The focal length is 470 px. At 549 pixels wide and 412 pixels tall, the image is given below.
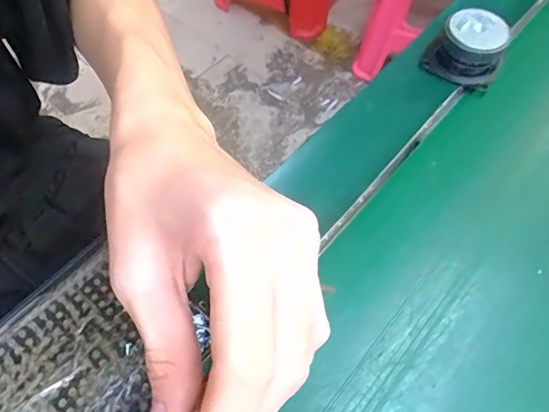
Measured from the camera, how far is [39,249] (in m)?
0.370

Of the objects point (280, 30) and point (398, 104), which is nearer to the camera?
point (398, 104)

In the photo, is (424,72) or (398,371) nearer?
(398,371)

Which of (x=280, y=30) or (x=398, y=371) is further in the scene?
(x=280, y=30)

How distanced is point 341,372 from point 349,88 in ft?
3.694

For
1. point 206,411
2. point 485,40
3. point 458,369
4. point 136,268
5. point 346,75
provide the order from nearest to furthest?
1. point 206,411
2. point 136,268
3. point 458,369
4. point 485,40
5. point 346,75

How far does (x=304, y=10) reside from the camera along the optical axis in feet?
4.351

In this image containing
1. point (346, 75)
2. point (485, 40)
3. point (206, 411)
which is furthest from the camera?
point (346, 75)

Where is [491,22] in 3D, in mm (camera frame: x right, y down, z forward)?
(146, -124, 320)

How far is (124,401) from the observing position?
222 millimetres

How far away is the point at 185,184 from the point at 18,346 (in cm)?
14.3

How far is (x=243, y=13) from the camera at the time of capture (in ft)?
4.526

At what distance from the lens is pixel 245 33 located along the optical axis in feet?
4.499

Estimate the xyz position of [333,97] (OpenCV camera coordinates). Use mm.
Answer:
(157, -289, 1254)

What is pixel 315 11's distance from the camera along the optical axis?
1347 mm

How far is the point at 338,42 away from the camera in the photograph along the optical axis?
1388mm

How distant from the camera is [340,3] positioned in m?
1.450

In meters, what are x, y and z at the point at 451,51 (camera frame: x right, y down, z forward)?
(0.122, -0.107, 0.327)

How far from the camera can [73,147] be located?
1.402ft

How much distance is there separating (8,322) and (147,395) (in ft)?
0.262

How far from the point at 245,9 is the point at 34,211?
1.164 m

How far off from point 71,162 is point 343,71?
1018 mm

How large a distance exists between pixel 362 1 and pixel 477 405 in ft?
4.728
